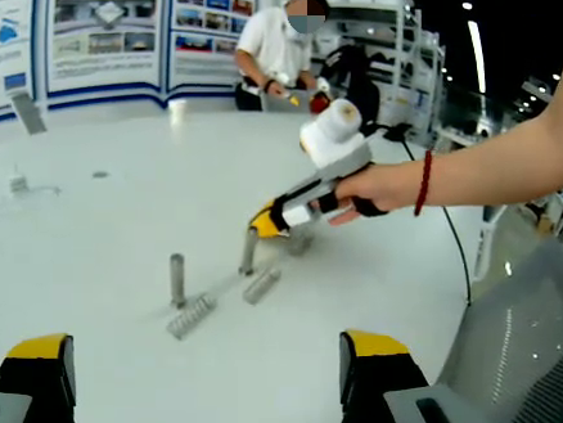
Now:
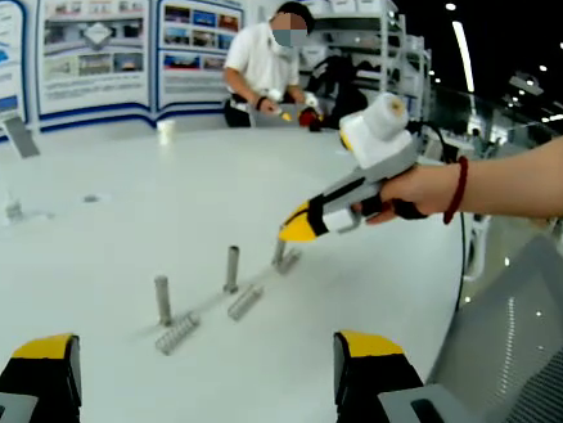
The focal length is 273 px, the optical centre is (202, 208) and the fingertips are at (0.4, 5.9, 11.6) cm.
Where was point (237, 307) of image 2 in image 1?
[253, 291]
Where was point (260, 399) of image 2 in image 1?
[276, 389]
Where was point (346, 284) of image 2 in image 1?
[362, 272]
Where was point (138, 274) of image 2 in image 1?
[148, 254]
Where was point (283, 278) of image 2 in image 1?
[299, 262]
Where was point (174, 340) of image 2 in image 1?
[187, 323]
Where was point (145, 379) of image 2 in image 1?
[157, 366]
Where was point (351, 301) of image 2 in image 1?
[367, 290]
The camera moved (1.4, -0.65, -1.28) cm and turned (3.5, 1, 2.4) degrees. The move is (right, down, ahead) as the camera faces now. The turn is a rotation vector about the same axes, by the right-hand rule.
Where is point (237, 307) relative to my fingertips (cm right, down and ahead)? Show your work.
Same point in image 1: (253, 291)
Lens distortion: small
Without the rotation = (253, 291) rotated by (-3.5, -1, -2.4) degrees = (253, 307)
Parallax in x = 253 - 237 = 16 px
Pixels from centre = 253 - 202 = 51 px
Depth = (focal length * move right - pixels from centre * move ahead) / parallax = (273 * 1.4 - 51 * (-1.28)) / 16 = (382.2 - (-65.28)) / 16 = 447.48 / 16 = 28.0 cm
Right of the camera ~ 3.7 cm
Down from the camera ~ 10.7 cm
From the fingertips = (right, down, depth) - fingertips = (3.7, 10.7, 28.0) - (0.4, 5.9, 11.6) = (3.3, 4.8, 16.4) cm
Between the fingers? no
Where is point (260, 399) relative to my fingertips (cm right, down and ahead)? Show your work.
Same point in image 1: (276, 389)
Lens distortion: too large to triangulate
Depth ~ 17.9 cm
Right of the camera ~ 4.7 cm
Down from the camera ~ 15.5 cm
From the fingertips = (right, down, depth) - fingertips = (4.7, 15.5, 17.9) - (0.4, 5.9, 11.6) = (4.3, 9.6, 6.3) cm
Between the fingers? no
